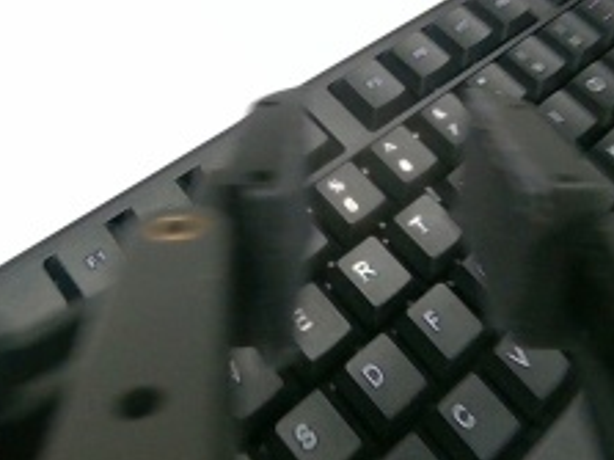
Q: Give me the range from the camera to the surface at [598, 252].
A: 75mm
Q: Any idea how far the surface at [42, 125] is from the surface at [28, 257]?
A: 53mm
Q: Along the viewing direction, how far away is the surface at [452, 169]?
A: 158mm
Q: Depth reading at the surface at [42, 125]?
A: 173mm
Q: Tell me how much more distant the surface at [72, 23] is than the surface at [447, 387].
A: 60mm
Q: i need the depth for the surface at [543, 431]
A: 130mm
